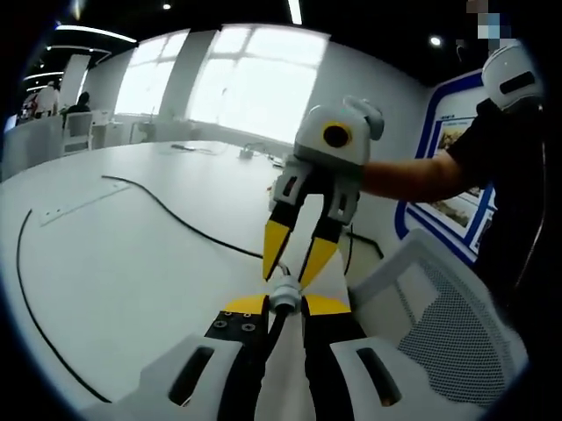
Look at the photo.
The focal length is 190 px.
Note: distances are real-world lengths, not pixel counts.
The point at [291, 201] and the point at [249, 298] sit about 0.10 meters from each other.
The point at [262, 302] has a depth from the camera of 0.10 meters.
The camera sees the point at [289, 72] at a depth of 1.99 meters.
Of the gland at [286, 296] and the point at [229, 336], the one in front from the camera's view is the point at [229, 336].
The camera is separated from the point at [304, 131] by 0.17 meters.
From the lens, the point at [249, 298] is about 0.10 meters away.
